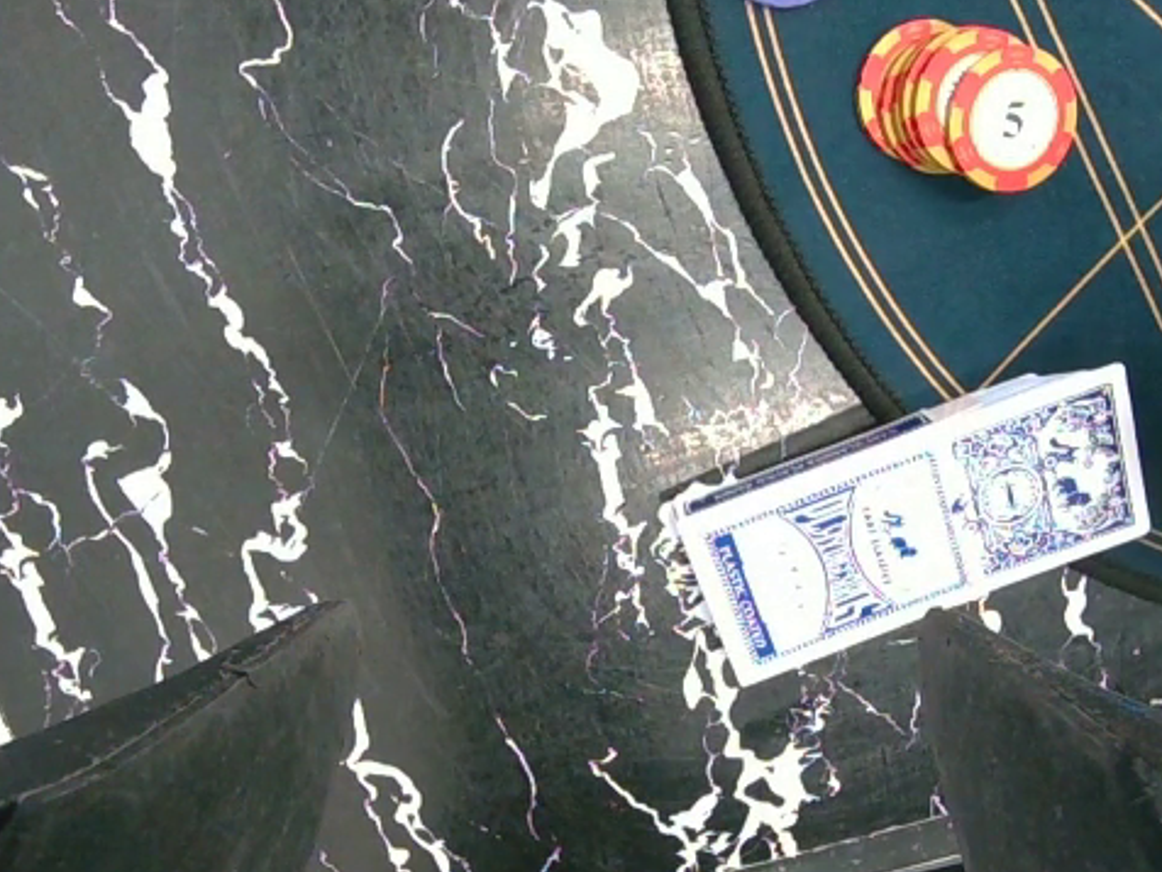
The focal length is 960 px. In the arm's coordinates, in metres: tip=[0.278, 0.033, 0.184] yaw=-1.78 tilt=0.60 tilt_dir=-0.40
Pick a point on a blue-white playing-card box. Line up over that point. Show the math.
Blue-white playing-card box: at (967, 497)
Where the gripper would land: (572, 421)
Gap right in the picture ≈ 0.127 m
Gap up in the picture ≈ -0.022 m
Picture right, in the arm's axes = (cos(yaw), sin(yaw)) = (cos(-1.78), sin(-1.78)) = (-0.208, -0.978)
Picture up, in the arm's axes = (-sin(yaw), cos(yaw)) = (0.978, -0.208)
Move = gap right · picture right + gap up · picture up = 0.127 · (-0.208, -0.978) + (-0.022) · (0.978, -0.208) = (-0.048, -0.120) m
Goal = tip + move = (0.278, 0.033) + (-0.048, -0.120) = (0.230, -0.087) m
Distance to move = √((-0.048)² + (-0.120)²) = 0.129 m
Lined up before the move (within 0.02 m)? 0.129 ≥ 0.02, so no
